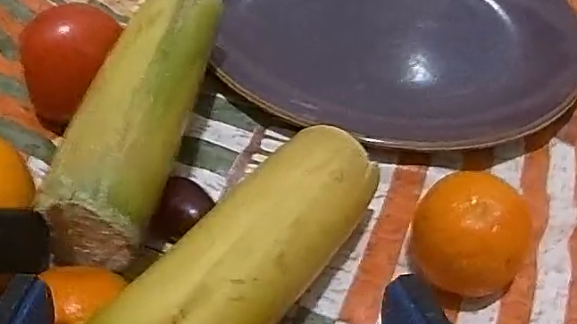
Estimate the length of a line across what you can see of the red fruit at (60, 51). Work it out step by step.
Actual span ~ 4.6 cm
Opposite edges: (31, 102), (88, 5)
Apparent span = sqrt((88 - 31)**2 + (102 - 5)**2) = 113 px
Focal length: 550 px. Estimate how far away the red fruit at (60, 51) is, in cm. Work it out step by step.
Distance from the camera = focal length * actual span / apparent span = 550 * 4.6 / 113 = 22.4 cm
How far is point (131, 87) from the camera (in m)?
0.173
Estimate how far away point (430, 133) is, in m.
0.191
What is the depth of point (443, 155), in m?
0.191
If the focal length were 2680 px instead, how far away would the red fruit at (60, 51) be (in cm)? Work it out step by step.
Distance from the camera = focal length * actual span / apparent span = 2680 * 4.6 / 113 = 109.1 cm
